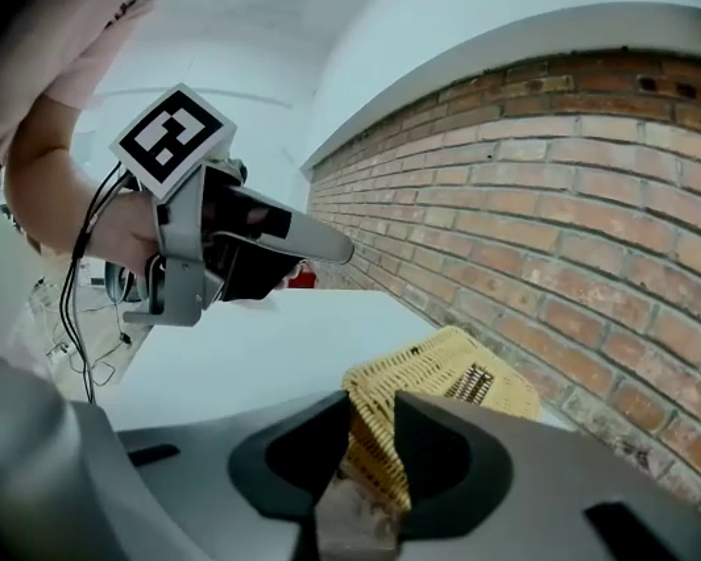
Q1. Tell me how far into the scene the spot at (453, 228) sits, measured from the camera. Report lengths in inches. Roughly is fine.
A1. 17 inches

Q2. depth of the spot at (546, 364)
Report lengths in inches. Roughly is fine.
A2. 9 inches

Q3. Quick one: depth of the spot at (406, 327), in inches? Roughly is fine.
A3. 18 inches

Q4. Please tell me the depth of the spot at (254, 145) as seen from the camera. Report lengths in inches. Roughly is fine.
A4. 67 inches

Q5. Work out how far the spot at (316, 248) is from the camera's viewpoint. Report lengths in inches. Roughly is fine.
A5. 6 inches

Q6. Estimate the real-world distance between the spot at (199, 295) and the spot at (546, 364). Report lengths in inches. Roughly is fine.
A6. 18 inches

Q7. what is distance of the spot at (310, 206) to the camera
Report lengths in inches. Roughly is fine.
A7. 72 inches

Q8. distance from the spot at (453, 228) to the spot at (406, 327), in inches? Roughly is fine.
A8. 10 inches

